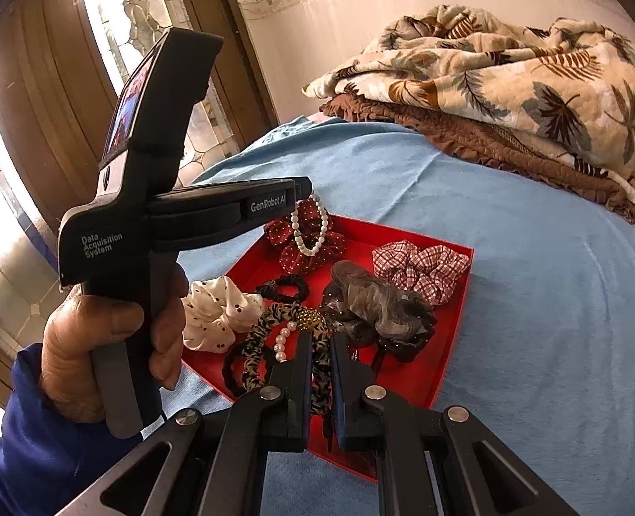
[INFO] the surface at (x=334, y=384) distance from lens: 0.089 metres
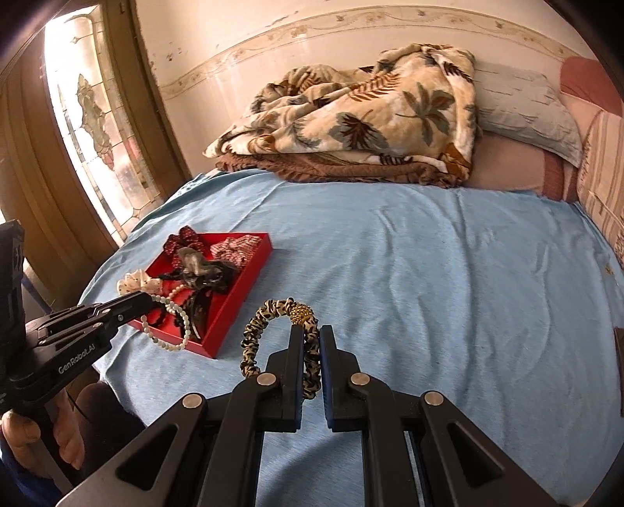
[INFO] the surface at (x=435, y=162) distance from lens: 0.490 metres
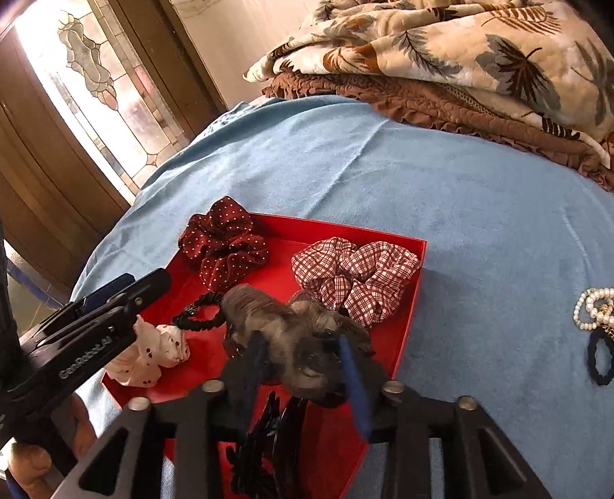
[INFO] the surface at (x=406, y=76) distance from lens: 0.329 metres
